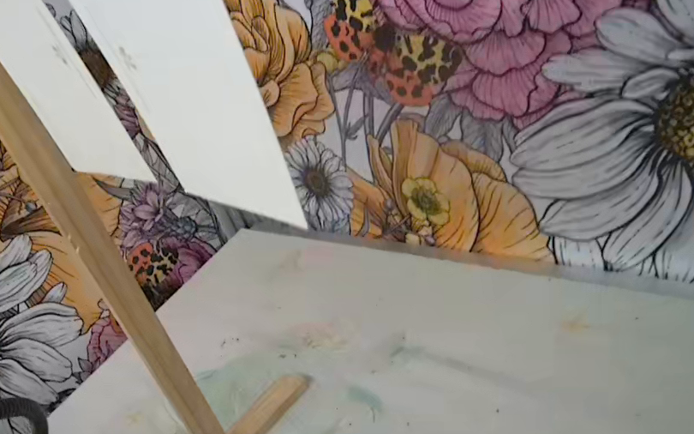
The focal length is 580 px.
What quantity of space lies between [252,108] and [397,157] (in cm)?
50.0

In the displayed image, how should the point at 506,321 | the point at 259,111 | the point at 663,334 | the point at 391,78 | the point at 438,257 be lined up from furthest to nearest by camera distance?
the point at 438,257 → the point at 391,78 → the point at 506,321 → the point at 663,334 → the point at 259,111

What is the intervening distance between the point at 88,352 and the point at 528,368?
0.573 metres

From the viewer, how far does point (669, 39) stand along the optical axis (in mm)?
491

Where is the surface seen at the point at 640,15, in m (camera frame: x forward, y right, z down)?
(0.493, 0.194, -0.124)

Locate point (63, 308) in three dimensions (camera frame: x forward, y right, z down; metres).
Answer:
(0.727, -0.393, 0.116)

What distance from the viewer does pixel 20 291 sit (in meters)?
0.680

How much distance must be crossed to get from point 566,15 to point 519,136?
108 millimetres

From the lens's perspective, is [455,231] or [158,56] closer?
[158,56]

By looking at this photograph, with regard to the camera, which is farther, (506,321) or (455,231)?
(455,231)

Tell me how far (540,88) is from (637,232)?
14.7cm

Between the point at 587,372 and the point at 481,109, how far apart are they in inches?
9.47

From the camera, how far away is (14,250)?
2.214 feet

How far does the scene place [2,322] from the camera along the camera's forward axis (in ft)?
2.176

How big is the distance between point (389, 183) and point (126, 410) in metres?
0.404

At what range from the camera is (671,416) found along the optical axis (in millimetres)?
455

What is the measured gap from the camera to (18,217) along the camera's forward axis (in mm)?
676

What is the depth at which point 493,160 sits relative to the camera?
62.6 centimetres

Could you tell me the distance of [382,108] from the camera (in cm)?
67.3

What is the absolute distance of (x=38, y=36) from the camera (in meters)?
0.269

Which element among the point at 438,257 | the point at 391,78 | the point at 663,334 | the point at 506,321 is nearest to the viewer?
the point at 663,334

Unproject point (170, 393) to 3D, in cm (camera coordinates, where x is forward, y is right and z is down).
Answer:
(46.5, -15.4, 14.3)
